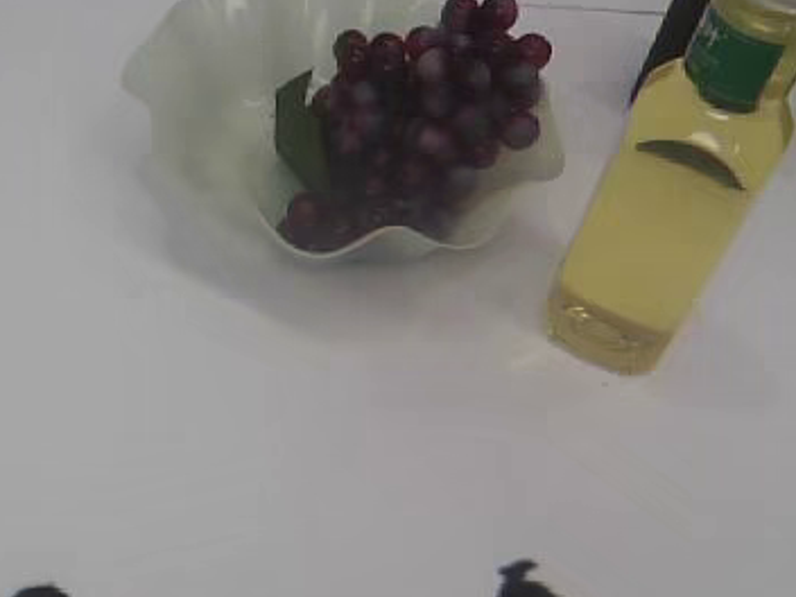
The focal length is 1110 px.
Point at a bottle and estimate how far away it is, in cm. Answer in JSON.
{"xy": [706, 136], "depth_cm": 42.3}
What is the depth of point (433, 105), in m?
0.51
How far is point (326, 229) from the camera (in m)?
0.53
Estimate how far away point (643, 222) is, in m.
0.47
